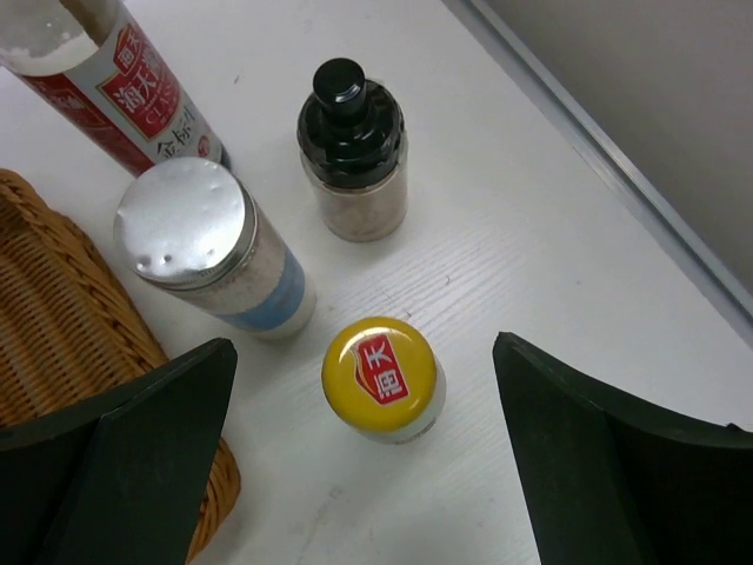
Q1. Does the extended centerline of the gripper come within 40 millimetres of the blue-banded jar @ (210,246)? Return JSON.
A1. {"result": false}

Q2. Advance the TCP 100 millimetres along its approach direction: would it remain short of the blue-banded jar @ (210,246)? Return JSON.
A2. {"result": false}

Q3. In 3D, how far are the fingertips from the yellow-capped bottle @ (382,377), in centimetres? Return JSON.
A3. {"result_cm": 2.4}

